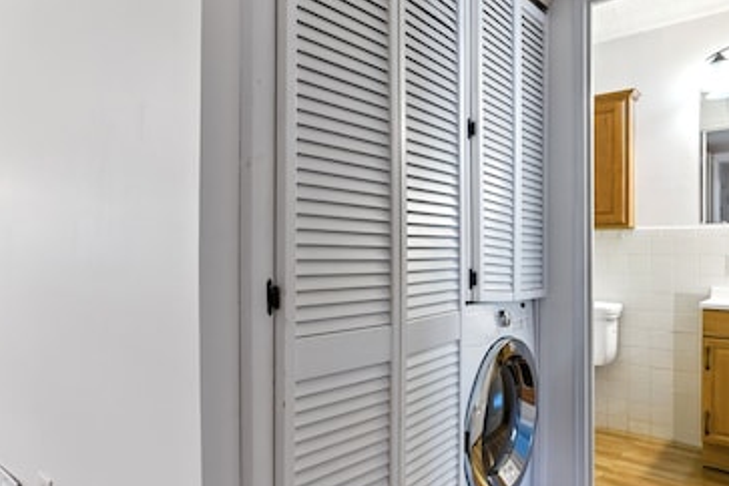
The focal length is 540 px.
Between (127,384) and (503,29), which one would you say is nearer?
(127,384)

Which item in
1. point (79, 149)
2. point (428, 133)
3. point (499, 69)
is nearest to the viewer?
point (79, 149)

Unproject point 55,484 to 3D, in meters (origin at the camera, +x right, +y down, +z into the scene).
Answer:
(-0.82, 0.65, 1.29)

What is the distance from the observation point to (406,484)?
4.63 feet

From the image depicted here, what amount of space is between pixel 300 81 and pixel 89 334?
0.76 metres

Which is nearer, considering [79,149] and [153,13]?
[153,13]

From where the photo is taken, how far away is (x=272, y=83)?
1.02 meters

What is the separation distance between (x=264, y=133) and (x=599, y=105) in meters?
3.05

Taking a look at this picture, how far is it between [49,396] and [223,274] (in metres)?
0.80

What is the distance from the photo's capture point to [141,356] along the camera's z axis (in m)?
1.04

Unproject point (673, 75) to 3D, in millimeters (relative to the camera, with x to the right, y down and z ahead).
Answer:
(1720, -953, 3525)

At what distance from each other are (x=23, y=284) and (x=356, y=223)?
1.02 meters

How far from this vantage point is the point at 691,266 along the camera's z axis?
11.1 feet

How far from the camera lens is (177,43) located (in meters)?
0.98

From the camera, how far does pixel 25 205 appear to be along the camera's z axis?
144 centimetres

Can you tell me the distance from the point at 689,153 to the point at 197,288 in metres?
3.35

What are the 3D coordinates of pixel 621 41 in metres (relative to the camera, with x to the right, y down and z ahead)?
(1.51, -1.22, 3.70)

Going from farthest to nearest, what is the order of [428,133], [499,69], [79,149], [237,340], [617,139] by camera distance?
[617,139], [499,69], [428,133], [79,149], [237,340]

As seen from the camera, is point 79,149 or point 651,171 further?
point 651,171

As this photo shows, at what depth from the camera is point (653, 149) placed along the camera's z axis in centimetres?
357

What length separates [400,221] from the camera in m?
1.35

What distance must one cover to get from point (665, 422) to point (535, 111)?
220cm

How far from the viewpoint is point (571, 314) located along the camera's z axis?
230 centimetres
